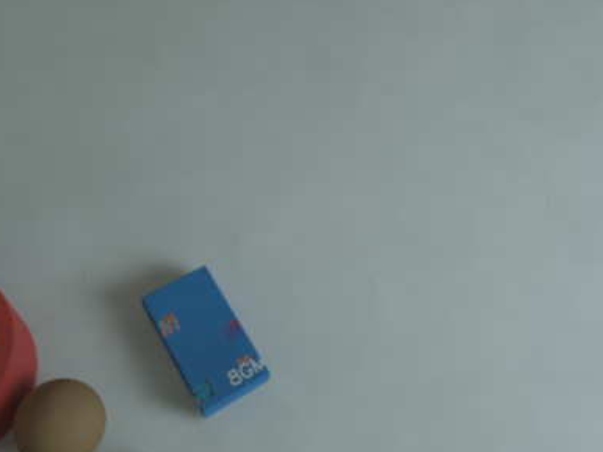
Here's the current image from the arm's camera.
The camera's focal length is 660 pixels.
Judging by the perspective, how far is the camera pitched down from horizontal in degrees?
62°
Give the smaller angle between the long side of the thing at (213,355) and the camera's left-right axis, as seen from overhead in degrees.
58°
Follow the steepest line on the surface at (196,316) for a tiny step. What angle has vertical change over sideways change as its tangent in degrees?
0°
